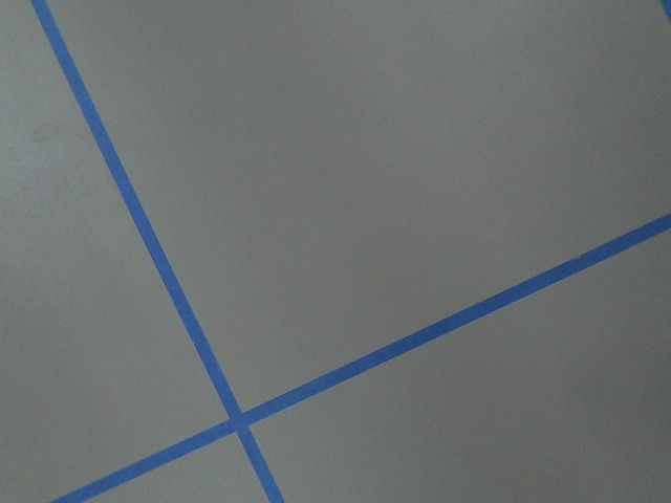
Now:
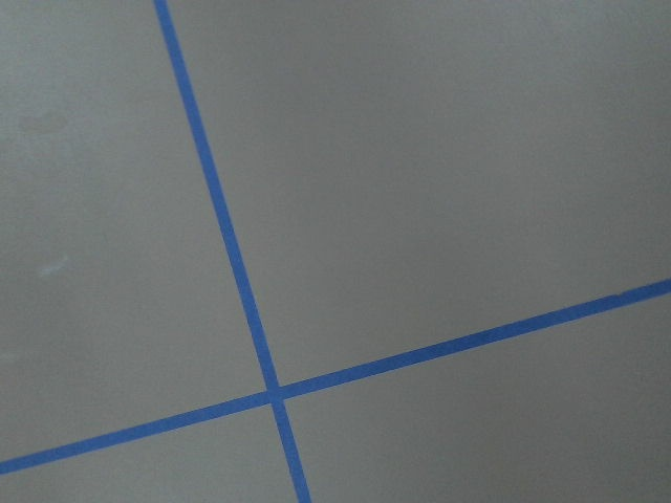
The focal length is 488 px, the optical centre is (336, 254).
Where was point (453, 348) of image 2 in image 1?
[416, 342]
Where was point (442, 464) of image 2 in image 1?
[425, 464]
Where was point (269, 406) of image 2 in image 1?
[235, 434]
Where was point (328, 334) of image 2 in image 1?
[284, 350]
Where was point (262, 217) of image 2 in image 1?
[193, 238]
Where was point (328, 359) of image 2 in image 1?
[288, 376]
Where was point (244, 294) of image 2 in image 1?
[189, 323]
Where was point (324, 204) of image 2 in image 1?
[256, 214]
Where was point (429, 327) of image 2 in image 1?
[387, 324]
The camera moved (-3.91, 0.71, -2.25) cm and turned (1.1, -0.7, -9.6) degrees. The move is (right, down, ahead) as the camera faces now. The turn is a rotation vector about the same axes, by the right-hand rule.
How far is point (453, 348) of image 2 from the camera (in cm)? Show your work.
In image 1: (416, 342)
Lens distortion: small
With the camera's turn undone = (416, 342) rotated by (-1.1, 0.7, 9.6) degrees = (406, 365)
Disparity in x = 406 - 453 = -47 px
Pixels from centre = 406 - 336 = 70 px
Depth = (focal length * move right - pixels from centre * move ahead) / disparity = (488 * (-3.91) - 70 * (-2.25)) / (-47) = (-1908.08 - (-157.5)) / (-47) = -1750.58 / (-47) = 37.2 cm
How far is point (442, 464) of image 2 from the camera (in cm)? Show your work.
In image 1: (425, 464)
Lens distortion: small
With the camera's turn undone = (425, 464) rotated by (-1.1, 0.7, 9.6) degrees = (394, 488)
Disparity in x = 394 - 442 = -48 px
Pixels from centre = 394 - 336 = 58 px
Depth = (focal length * move right - pixels from centre * move ahead) / disparity = (488 * (-3.91) - 58 * (-2.25)) / (-48) = (-1908.08 - (-130.5)) / (-48) = -1777.58 / (-48) = 37.0 cm
